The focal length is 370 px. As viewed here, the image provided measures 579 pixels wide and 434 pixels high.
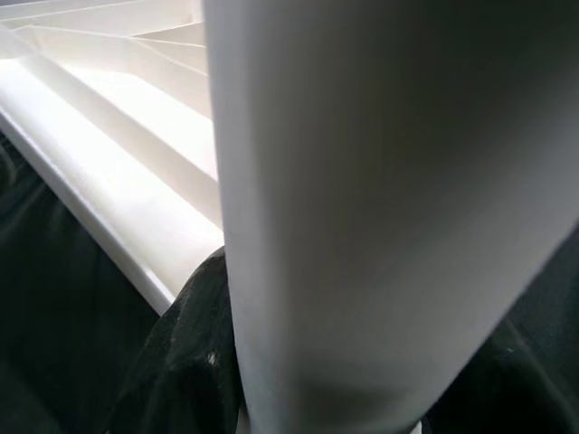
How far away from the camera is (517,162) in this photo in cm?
5.0

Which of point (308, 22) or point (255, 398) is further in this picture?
point (255, 398)

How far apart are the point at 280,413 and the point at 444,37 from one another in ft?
0.20

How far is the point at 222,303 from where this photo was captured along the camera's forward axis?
0.208 ft

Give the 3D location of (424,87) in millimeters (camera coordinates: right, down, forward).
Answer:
(17, -15, 44)

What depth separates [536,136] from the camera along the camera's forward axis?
4.9cm

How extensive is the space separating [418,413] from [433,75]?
0.05 meters

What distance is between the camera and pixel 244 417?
0.07 m

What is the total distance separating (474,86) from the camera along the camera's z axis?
4.4 centimetres

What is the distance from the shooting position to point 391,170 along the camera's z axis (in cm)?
4.9

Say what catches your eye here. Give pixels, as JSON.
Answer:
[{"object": "leg", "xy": [390, 207]}]

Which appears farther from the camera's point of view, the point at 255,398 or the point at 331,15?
the point at 255,398

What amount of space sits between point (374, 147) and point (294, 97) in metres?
0.01

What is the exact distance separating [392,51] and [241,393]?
6.0cm

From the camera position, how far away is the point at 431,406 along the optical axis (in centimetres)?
6.2

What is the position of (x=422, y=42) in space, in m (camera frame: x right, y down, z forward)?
(0.015, -0.020, 0.042)

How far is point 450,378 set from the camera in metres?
0.06
